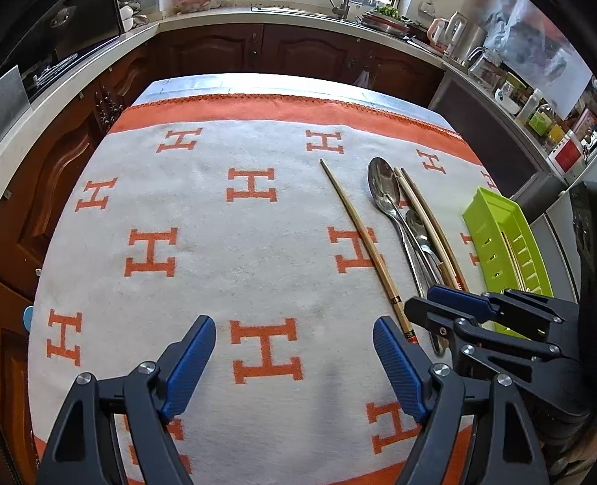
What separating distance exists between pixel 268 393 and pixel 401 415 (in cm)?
10.3

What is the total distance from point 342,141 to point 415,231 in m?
0.147

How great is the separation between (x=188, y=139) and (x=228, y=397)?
10.38 inches

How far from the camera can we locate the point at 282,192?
0.223 meters

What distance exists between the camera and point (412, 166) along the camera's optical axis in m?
0.293

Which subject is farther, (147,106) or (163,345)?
(147,106)

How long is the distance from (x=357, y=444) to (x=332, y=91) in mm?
492

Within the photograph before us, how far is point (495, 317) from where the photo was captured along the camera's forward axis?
0.386 ft

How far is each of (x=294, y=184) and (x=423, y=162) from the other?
0.689ft

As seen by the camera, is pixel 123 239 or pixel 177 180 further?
pixel 177 180

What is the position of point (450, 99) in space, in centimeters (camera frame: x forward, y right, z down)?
(70.5, 61.1, -58.4)

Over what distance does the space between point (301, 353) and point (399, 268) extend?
114mm

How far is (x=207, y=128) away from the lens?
260mm

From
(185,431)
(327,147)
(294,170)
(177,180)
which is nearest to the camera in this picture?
(185,431)

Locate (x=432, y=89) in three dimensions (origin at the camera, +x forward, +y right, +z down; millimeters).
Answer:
(790, 593, -683)

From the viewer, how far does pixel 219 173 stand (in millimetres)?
223

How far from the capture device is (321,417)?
131mm

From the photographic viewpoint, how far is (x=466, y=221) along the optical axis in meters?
0.258

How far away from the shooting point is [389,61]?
0.694 metres

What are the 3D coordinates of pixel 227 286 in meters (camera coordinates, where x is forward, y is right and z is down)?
(0.168, -0.051, 0.032)

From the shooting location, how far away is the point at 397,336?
93 mm

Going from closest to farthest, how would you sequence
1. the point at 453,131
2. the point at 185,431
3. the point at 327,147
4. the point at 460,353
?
the point at 460,353 < the point at 185,431 < the point at 327,147 < the point at 453,131
